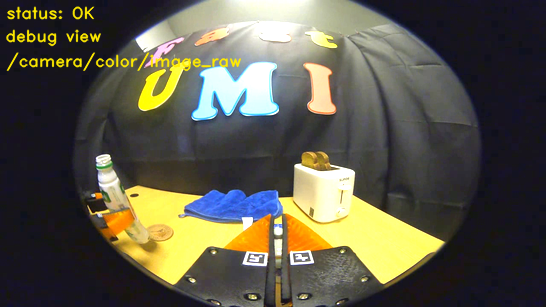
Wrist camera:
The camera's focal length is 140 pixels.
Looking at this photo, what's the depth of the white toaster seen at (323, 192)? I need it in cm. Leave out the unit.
31.4
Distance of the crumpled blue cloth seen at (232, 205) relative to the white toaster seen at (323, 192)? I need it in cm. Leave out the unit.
27.1
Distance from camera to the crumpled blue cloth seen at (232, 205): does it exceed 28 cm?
Yep
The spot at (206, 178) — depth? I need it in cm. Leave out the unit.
51.7
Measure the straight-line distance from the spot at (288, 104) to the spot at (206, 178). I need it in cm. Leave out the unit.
49.0
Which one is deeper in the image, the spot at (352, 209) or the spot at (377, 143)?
spot at (377, 143)
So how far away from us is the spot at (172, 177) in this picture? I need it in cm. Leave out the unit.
49.9
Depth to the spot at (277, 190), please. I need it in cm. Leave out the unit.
55.9
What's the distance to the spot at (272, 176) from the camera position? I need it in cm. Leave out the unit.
54.9
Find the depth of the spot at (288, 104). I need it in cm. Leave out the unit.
52.0
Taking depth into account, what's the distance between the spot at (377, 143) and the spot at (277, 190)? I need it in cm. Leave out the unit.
50.8
